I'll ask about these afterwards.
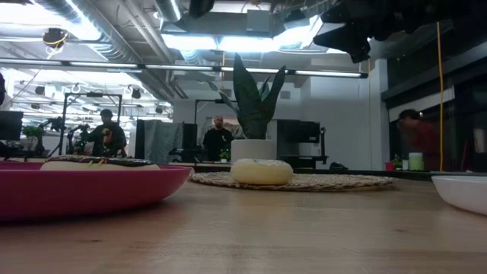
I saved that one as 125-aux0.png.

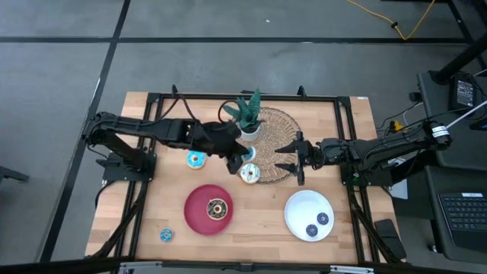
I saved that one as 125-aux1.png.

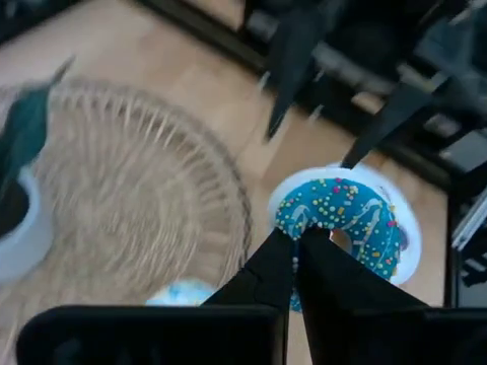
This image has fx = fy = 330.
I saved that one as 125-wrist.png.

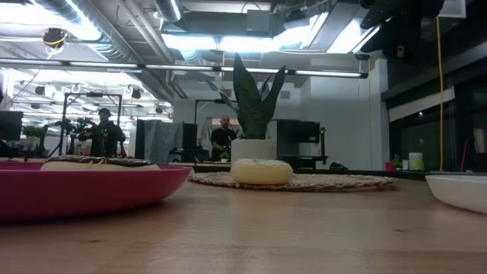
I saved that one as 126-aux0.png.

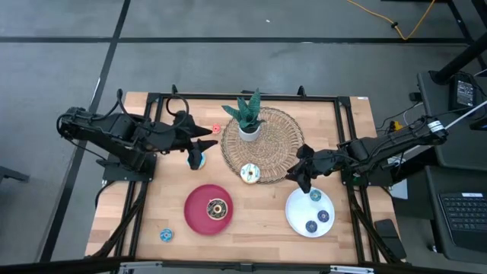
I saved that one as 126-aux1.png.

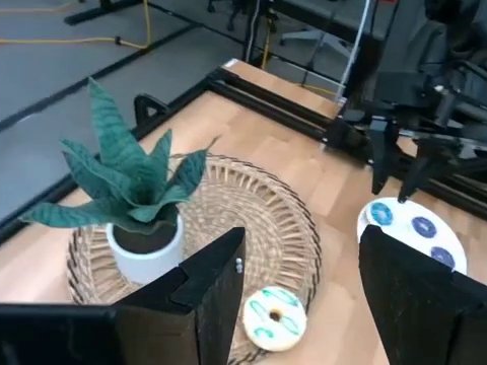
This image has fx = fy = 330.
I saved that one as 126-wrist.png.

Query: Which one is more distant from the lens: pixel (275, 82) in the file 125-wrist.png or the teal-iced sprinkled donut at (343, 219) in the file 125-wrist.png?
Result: That's pixel (275, 82) in the file 125-wrist.png.
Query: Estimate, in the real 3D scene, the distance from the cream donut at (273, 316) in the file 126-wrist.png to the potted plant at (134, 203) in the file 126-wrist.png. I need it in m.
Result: Close to 0.232 m.
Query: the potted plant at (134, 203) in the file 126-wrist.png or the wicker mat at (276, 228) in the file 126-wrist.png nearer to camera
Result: The potted plant is closer.
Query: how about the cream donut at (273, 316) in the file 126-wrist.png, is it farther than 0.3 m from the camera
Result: Yes.
